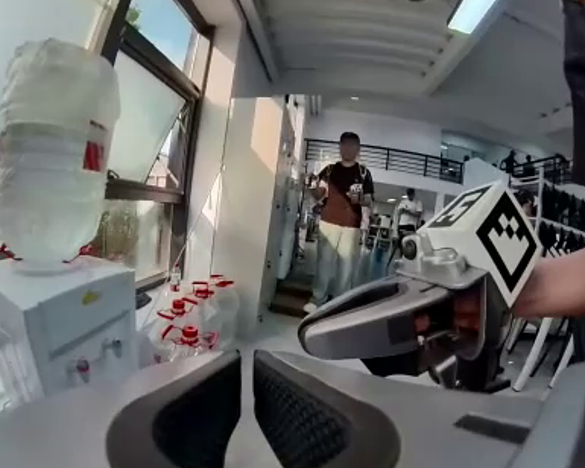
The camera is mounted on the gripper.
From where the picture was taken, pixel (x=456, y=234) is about 16.3 centimeters away.
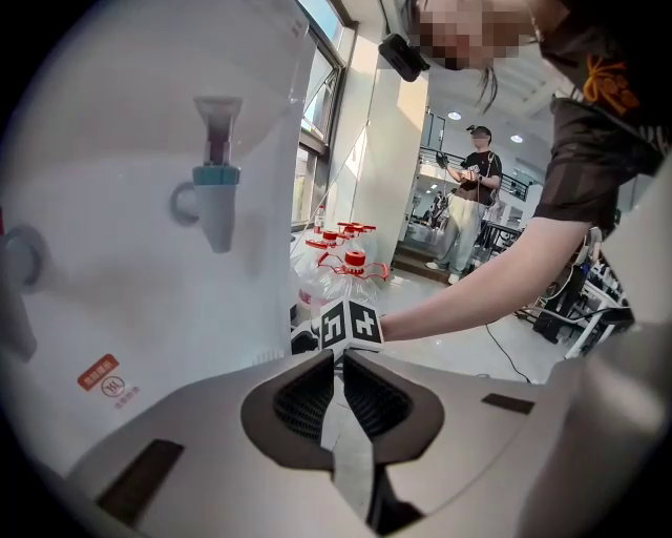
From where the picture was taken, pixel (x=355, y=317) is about 18.6 centimeters away.
